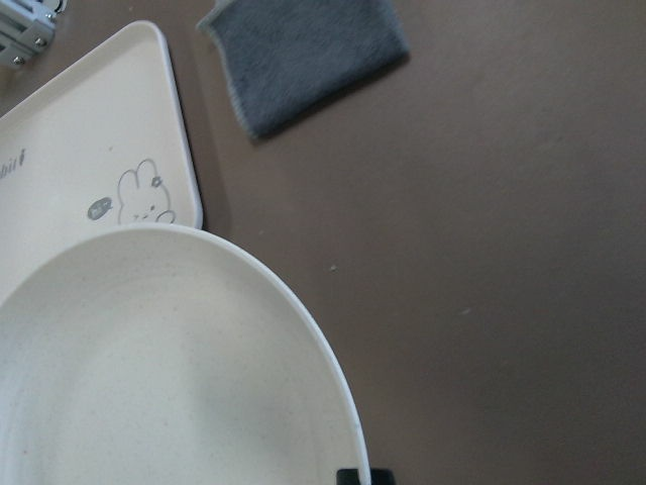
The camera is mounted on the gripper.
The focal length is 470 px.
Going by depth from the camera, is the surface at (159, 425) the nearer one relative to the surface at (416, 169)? Yes.
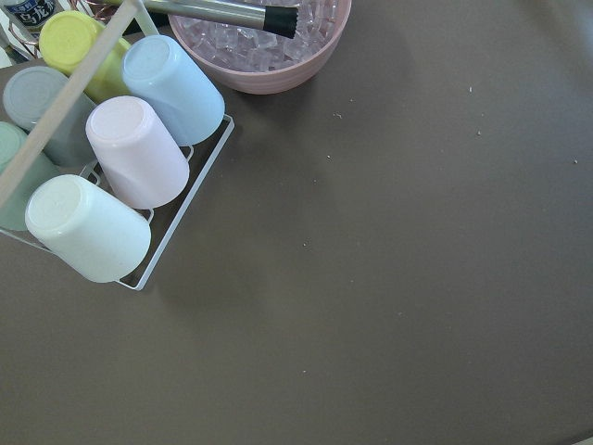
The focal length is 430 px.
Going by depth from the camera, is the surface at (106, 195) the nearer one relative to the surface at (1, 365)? Yes.
